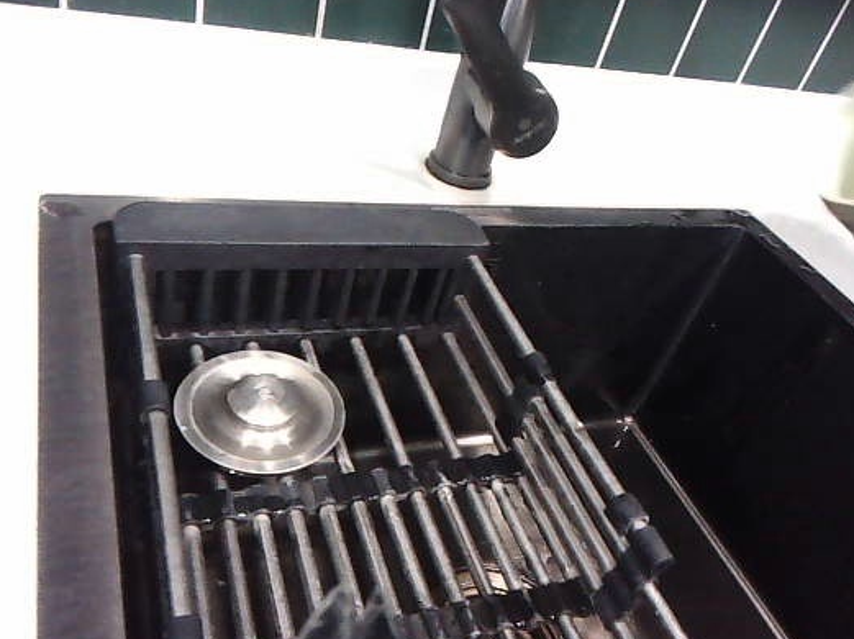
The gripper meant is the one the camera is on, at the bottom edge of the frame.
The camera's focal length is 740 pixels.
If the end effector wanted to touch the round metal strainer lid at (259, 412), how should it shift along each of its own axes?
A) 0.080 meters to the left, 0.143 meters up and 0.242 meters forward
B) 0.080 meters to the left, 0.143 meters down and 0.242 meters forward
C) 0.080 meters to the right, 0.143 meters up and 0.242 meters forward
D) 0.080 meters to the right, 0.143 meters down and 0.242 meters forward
B
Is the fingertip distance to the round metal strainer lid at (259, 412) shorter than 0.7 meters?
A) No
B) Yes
B
